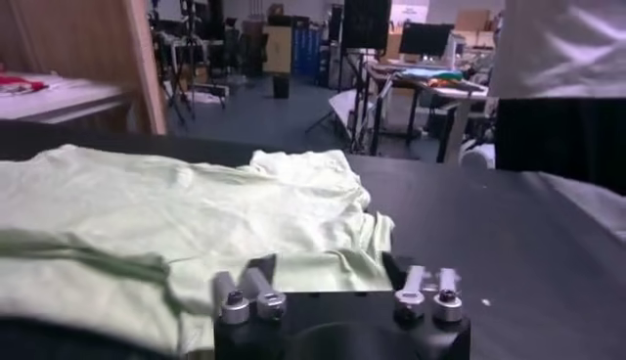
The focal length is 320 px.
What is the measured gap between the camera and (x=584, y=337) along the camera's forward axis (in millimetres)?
257

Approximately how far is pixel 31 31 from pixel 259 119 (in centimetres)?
260.5

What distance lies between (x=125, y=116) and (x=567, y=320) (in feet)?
4.596

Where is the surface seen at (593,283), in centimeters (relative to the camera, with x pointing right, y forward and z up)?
(27.5, 31.5, -9.6)

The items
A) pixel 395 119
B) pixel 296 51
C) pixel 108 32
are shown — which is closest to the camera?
pixel 108 32

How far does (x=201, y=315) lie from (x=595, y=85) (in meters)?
0.825

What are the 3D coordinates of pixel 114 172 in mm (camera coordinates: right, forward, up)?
(-297, 474, 19)

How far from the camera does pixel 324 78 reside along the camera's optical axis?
6.681 m

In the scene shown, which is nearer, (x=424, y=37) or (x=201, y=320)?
(x=201, y=320)

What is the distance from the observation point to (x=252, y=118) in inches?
153.86

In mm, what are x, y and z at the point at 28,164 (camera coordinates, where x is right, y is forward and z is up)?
(-428, 476, 31)

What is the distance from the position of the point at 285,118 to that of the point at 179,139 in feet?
11.301

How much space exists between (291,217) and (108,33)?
147.0 centimetres

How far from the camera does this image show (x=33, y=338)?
0.758 ft

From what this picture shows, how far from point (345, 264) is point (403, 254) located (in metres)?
0.090

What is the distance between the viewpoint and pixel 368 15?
1965 mm

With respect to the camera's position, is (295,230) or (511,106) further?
(511,106)

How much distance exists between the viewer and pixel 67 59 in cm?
138.9

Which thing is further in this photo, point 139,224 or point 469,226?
point 469,226

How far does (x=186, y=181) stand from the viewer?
0.446 metres

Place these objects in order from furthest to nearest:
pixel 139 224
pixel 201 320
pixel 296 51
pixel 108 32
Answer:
pixel 296 51 → pixel 108 32 → pixel 139 224 → pixel 201 320

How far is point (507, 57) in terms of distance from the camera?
29.51 inches

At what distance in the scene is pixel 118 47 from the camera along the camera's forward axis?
1.385 metres
